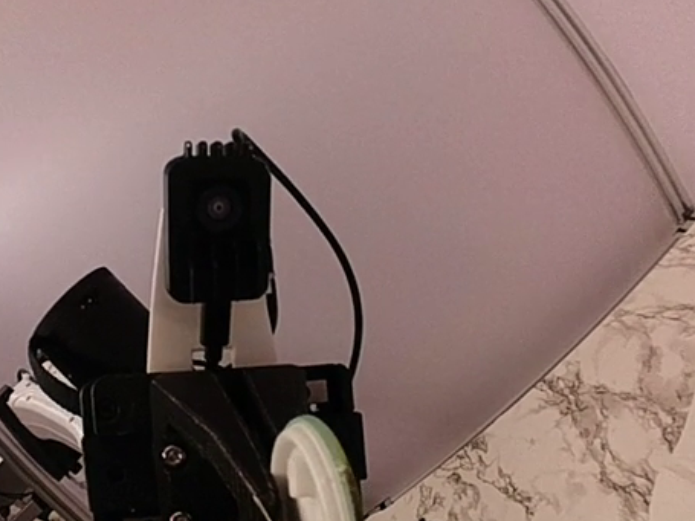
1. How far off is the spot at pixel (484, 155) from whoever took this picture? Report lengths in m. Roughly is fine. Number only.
0.70
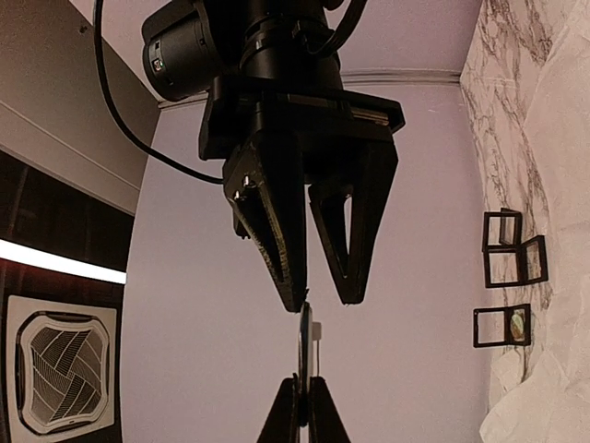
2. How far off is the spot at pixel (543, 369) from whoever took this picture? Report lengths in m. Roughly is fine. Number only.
0.31
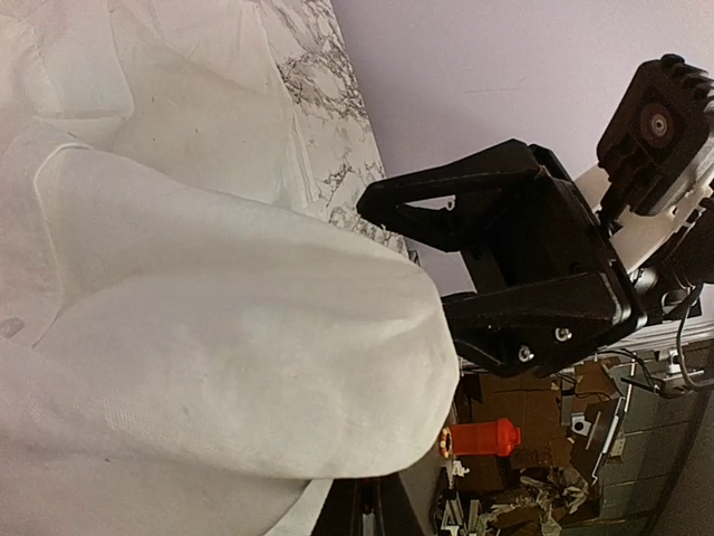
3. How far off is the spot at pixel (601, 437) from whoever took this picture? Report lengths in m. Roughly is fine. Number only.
0.65
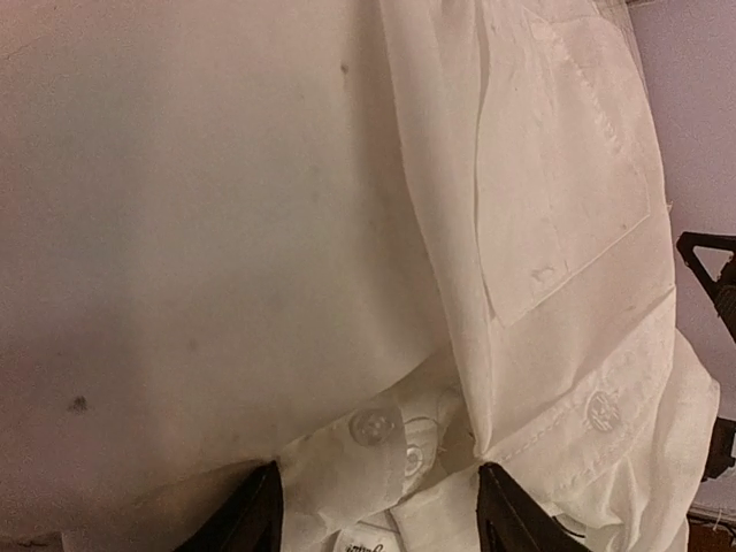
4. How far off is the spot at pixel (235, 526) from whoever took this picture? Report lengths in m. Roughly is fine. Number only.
0.06
